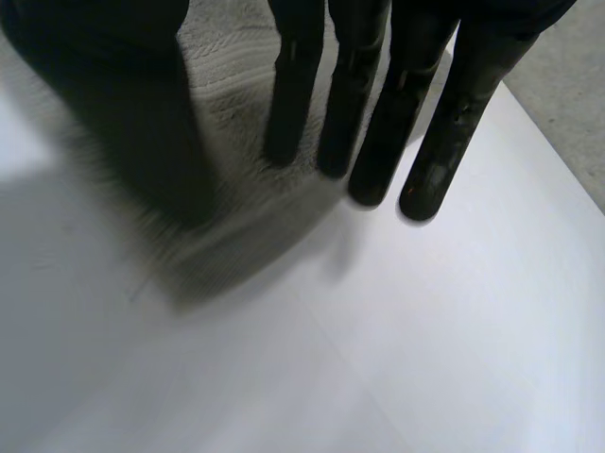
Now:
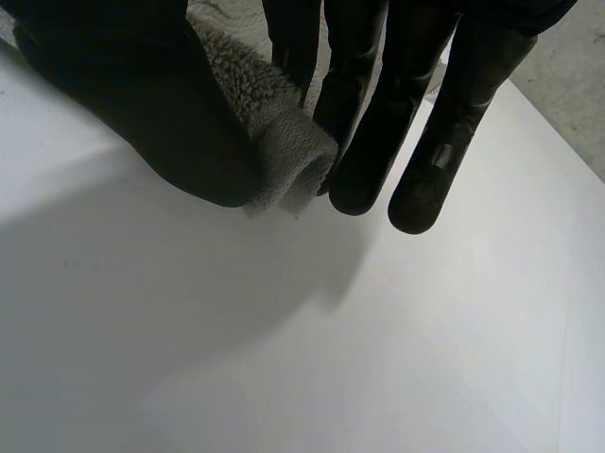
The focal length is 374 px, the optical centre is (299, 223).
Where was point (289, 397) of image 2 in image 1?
out of view
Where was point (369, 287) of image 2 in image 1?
[381, 434]
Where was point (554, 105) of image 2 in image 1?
[574, 148]
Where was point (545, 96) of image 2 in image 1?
[566, 138]
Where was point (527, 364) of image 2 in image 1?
out of view
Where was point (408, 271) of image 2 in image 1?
[423, 401]
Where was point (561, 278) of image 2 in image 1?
[575, 371]
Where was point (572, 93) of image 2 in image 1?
[594, 138]
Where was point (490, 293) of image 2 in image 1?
[504, 411]
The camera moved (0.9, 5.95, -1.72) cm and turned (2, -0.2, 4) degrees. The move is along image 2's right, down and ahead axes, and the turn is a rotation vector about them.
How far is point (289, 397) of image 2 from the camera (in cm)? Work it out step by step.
Match in image 1: out of view, so can't triangulate
Depth ~ 11.7 cm
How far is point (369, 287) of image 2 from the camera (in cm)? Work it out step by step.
Match in image 1: (381, 434)
Lens distortion: small
Without the rotation = (381, 434) rotated by (-2, 0.2, -4) degrees = (399, 445)
Shift in y = 445 - 287 = 158 px
Pixels from centre = 445 - 223 = 222 px
Depth = (focal length * move down - pixels from centre * move ahead) / shift = (374 * 5.95 - 222 * (-1.72)) / 158 = (2225.3 - (-381.84)) / 158 = 2607.14 / 158 = 16.5 cm
